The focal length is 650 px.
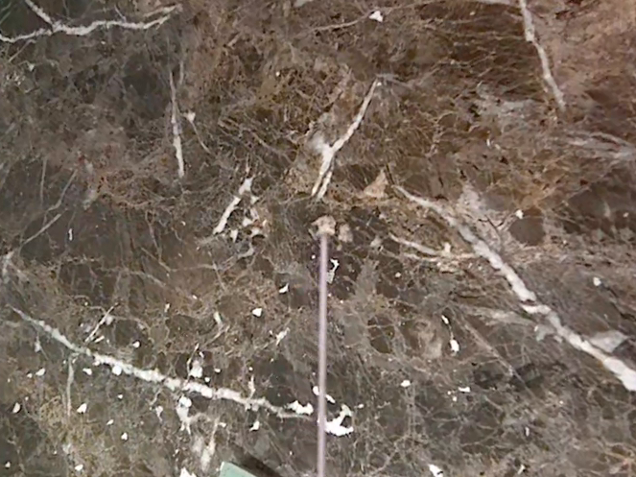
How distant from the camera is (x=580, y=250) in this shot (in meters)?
0.284

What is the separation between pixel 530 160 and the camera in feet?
1.013

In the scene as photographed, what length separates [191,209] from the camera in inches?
16.51

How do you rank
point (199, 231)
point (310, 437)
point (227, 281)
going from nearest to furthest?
point (310, 437) < point (227, 281) < point (199, 231)

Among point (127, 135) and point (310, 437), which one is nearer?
point (310, 437)

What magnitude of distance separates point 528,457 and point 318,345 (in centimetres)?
11.8

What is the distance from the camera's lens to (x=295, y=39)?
1.365 feet

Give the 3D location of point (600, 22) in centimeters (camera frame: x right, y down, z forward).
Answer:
(13.3, -9.4, 31.3)

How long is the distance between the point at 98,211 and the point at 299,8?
195mm

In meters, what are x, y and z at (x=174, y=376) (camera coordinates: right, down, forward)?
(-0.086, 0.079, 0.384)

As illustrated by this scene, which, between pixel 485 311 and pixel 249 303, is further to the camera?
pixel 249 303

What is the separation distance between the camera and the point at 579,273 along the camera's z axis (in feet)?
0.921

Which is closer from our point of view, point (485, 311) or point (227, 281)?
point (485, 311)

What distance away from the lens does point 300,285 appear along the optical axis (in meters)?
0.356

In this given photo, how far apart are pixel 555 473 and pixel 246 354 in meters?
0.173

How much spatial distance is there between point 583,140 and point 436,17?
111mm

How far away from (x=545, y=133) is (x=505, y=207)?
0.037m

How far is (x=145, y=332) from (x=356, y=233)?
6.07 inches

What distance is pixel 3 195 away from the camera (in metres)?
0.542

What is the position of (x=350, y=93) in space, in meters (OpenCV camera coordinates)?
(0.019, -0.076, 0.379)

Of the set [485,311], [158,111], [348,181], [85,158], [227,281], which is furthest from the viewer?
[85,158]

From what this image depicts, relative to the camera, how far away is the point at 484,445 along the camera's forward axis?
0.914 feet

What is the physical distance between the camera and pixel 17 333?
0.476 meters
